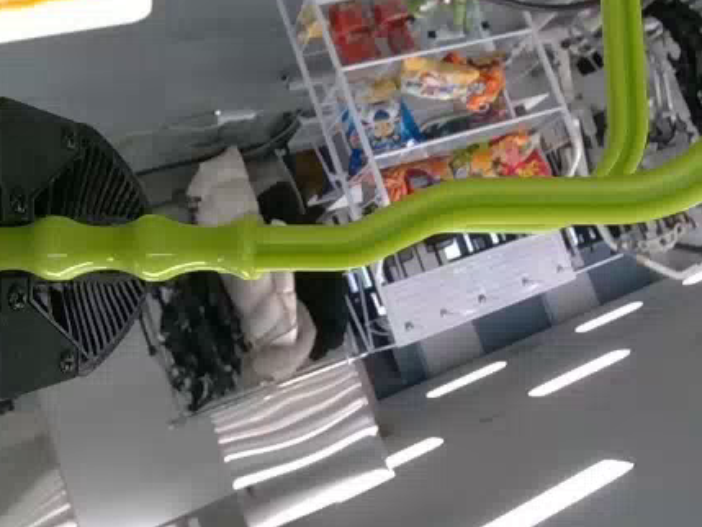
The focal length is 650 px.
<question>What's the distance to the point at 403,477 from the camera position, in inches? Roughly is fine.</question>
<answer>211 in</answer>
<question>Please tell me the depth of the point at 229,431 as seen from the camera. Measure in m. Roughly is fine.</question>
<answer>4.00 m</answer>
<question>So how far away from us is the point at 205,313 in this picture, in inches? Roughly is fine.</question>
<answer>142 in</answer>
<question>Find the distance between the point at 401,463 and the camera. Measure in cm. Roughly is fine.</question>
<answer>576 cm</answer>
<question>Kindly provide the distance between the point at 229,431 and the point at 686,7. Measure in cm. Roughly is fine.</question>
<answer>390 cm</answer>
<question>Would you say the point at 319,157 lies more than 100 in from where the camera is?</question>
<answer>yes</answer>
